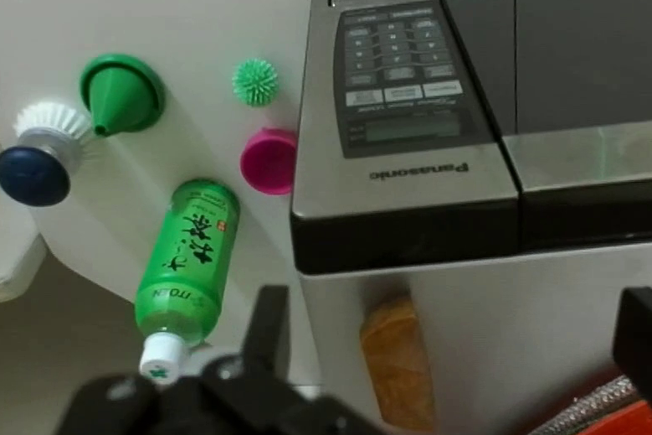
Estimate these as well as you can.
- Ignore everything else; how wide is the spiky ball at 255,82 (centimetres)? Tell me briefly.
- The spiky ball at 255,82 is roughly 3.7 centimetres across.
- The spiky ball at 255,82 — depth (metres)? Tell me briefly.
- The spiky ball at 255,82 lies at roughly 0.500 metres from the camera.
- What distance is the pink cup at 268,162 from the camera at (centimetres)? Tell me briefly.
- The estimated depth of the pink cup at 268,162 from the camera is 54.1 centimetres.
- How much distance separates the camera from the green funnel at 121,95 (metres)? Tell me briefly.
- The green funnel at 121,95 lies at roughly 0.497 metres from the camera.
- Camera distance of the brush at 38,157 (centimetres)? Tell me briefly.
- Seen from the camera, the brush at 38,157 lies at a depth of 49.5 centimetres.
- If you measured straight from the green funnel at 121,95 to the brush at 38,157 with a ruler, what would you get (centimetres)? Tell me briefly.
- distance from the green funnel at 121,95 to the brush at 38,157 is roughly 8.4 centimetres
